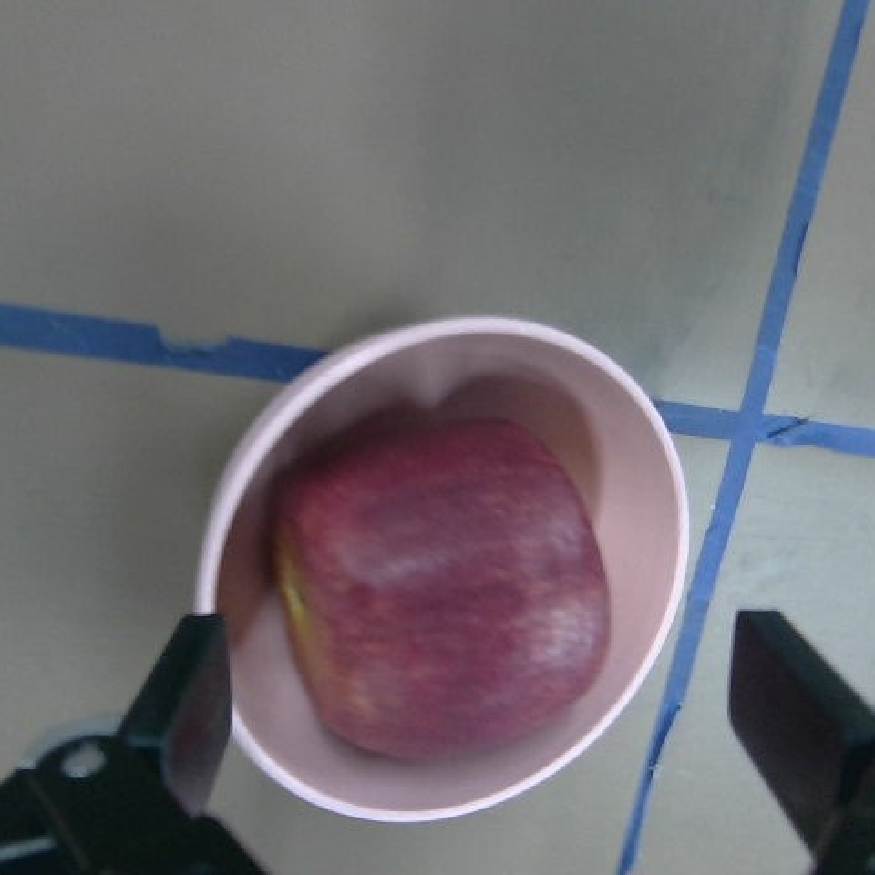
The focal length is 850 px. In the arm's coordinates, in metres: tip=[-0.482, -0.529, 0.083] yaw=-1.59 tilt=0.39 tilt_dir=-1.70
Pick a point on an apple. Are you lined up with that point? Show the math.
Apple: pixel (440, 569)
Where the gripper would land: (421, 582)
Error right in the picture ≈ 0.005 m
Error up in the picture ≈ 0.002 m
Picture right, in the arm's axes = (cos(yaw), sin(yaw)) = (cos(-1.59), sin(-1.59)) = (-0.019, -1.000)
Picture up, in the arm's axes = (-sin(yaw), cos(yaw)) = (1.000, -0.019)
Move = error right × picture right + error up × picture up = 0.005 × (-0.019, -1.000) + 0.002 × (1.000, -0.019) = (0.002, -0.005) m
Target = tip + move = (-0.482, -0.529) + (0.002, -0.005) = (-0.480, -0.534) m
Length of the move = √(0.002² + (-0.005)²) = 0.005 m
Lined up (within 0.02 m)? 0.005 < 0.02, so yes
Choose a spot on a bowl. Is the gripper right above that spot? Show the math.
Bowl: pixel (520, 372)
Where the gripper would land: (421, 582)
Error right in the picture ≈ 0.036 m
Error up in the picture ≈ 0.040 m
Picture right, in the arm's axes = (cos(yaw), sin(yaw)) = (cos(-1.59), sin(-1.59)) = (-0.019, -1.000)
Picture up, in the arm's axes = (-sin(yaw), cos(yaw)) = (1.000, -0.019)
Move = error right × picture right + error up × picture up = 0.036 × (-0.019, -1.000) + 0.040 × (1.000, -0.019) = (0.039, -0.037) m
Target = tip + move = (-0.482, -0.529) + (0.039, -0.037) = (-0.443, -0.566) m
Length of the move = √(0.039² + (-0.037)²) = 0.054 m
Lined up (within 0.02 m)? 0.054 ≥ 0.02, so no
